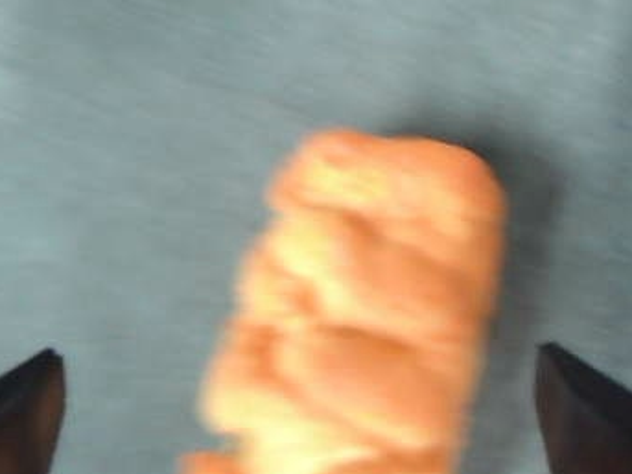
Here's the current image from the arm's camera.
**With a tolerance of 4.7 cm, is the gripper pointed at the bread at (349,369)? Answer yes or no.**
Yes.

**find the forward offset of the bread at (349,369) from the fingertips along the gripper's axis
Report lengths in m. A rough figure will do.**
0.04

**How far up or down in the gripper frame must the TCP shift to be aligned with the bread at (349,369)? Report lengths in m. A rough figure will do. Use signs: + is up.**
-0.03

